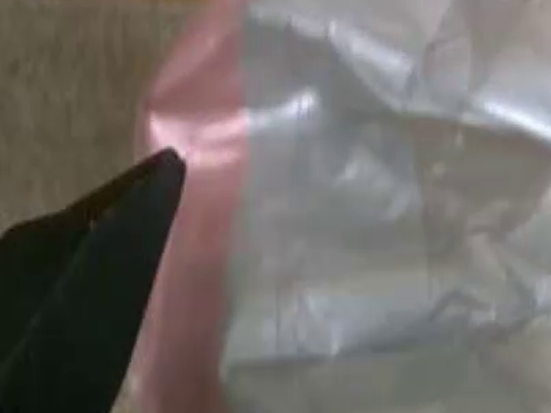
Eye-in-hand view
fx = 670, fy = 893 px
camera to the spot at (12, 15) distance pls
In mm, please. Reply in plain English.
The depth is 446 mm.
What depth would a depth sensor at the camera report for the spot at (2, 2)? In mm, please. Reply in plain English.
Its depth is about 450 mm.
Please tell me the depth of the spot at (41, 129) as seen from the camera. In mm, please. Reply in plain English.
Its depth is about 422 mm.
